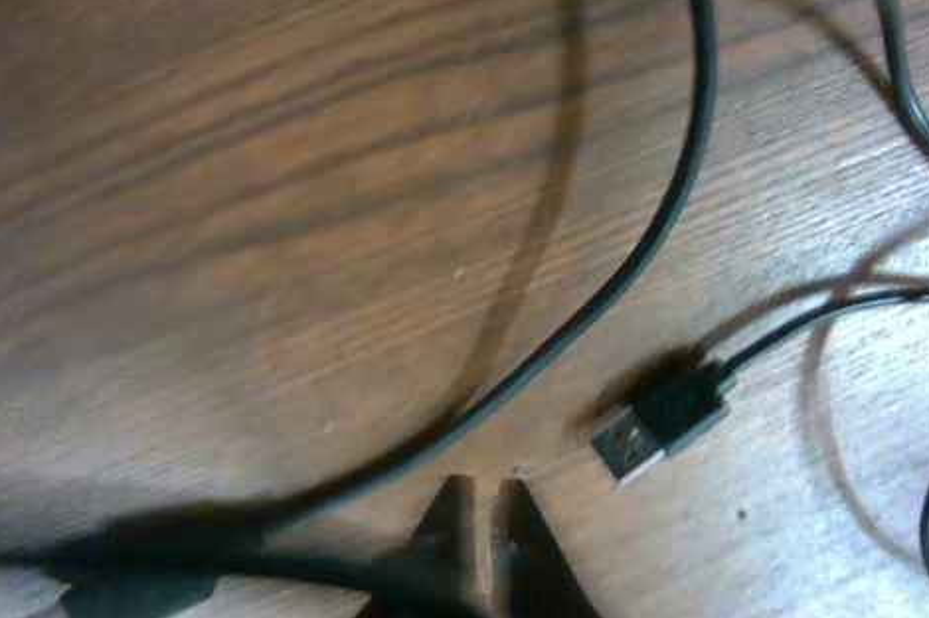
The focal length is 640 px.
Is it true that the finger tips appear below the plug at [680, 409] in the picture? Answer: yes
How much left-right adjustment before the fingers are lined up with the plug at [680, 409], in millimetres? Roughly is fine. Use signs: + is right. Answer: 40
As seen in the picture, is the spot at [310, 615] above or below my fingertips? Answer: below
